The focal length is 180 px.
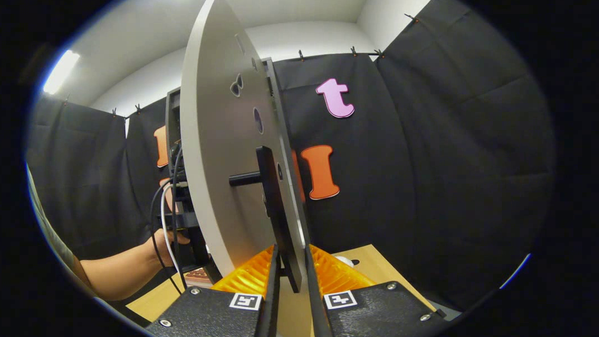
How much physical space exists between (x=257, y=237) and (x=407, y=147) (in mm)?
836

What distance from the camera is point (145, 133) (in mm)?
643

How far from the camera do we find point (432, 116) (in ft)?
1.91

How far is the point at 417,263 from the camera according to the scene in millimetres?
697

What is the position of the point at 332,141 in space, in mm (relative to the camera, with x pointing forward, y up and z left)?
(734, 126, -139)

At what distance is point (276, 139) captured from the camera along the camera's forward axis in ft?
1.11

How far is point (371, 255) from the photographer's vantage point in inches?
24.93

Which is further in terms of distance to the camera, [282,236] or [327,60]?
[327,60]

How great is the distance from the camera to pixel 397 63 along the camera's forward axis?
0.66 meters

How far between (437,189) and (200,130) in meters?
0.86

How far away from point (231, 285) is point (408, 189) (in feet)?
2.82

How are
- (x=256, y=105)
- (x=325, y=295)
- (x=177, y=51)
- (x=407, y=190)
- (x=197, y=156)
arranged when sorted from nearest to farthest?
(x=325, y=295)
(x=197, y=156)
(x=256, y=105)
(x=407, y=190)
(x=177, y=51)

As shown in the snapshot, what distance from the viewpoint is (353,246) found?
28.82 inches

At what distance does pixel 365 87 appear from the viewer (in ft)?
2.43

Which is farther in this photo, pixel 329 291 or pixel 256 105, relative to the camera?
pixel 256 105

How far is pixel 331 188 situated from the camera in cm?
73.3

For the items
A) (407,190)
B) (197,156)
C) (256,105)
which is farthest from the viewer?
(407,190)

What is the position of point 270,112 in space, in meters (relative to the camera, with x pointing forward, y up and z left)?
(0.344, 0.130, 0.058)

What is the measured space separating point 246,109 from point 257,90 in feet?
0.32

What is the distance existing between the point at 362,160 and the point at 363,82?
1.447 ft

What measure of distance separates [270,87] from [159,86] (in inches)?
55.43

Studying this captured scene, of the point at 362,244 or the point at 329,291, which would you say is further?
the point at 362,244

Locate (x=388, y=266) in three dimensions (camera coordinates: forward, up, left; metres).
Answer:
(0.509, -0.413, -0.335)
